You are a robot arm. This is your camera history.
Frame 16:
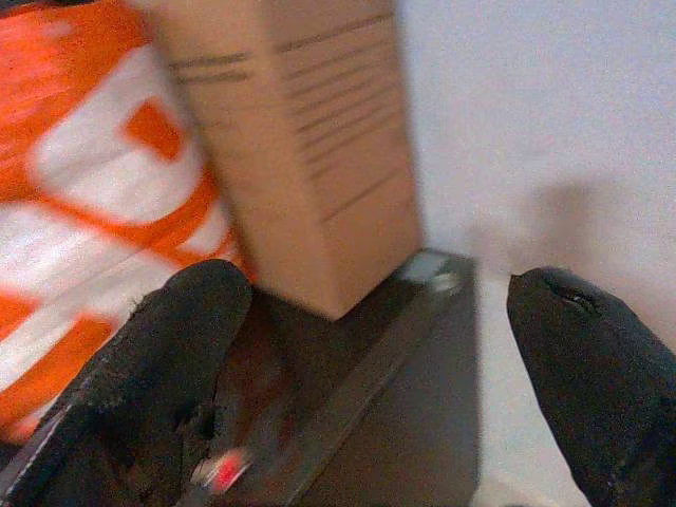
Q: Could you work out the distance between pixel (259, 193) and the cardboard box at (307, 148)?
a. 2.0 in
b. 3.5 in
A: b.
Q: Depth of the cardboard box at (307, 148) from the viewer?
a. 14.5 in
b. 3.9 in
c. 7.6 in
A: a.
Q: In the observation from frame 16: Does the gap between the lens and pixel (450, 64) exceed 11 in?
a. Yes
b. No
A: a.
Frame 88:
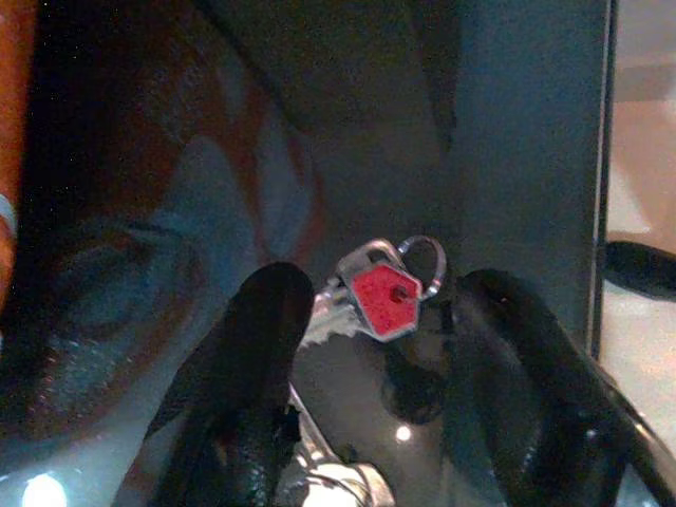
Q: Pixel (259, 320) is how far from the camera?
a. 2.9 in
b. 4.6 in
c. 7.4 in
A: a.
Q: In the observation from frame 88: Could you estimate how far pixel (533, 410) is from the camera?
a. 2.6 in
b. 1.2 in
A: a.
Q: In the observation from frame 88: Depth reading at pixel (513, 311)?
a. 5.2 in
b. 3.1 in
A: b.
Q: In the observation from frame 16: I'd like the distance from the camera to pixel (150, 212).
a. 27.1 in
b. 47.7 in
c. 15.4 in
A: c.
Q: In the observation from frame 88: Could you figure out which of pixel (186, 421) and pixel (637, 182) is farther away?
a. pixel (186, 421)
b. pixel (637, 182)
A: b.
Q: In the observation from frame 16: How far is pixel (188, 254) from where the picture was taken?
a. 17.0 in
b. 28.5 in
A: a.
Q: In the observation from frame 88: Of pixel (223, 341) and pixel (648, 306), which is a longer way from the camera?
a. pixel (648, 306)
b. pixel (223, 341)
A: a.
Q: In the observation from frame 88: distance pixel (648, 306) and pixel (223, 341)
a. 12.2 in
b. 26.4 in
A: b.
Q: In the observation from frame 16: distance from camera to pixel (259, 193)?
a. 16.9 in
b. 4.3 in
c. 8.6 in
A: a.
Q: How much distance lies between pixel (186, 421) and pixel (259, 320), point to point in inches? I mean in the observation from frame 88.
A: 0.8 in.
